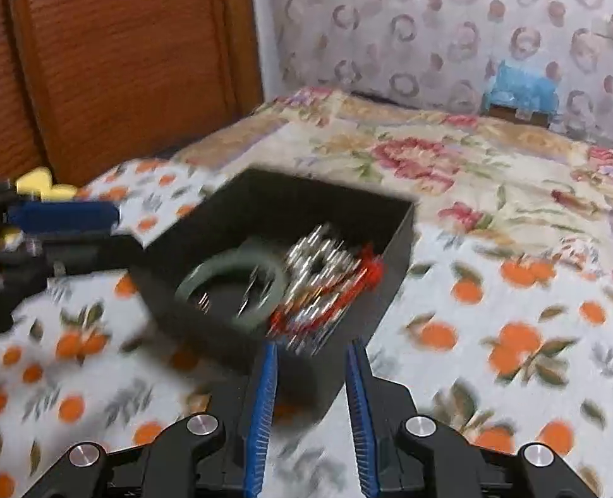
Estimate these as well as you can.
### From where this photo was taken, how far away is the spot at 581,10?
122.1 cm

### How far are the spot at 113,347 and the spot at 118,189 from each other?
23.9 cm

### Tell me the distance from the viewpoint to the spot at 160,35.
97.4 cm

### Depth reading at the spot at 171,490?
5.4 cm

### Less than 60 cm from the camera: is that where the spot at 530,88 is?
No

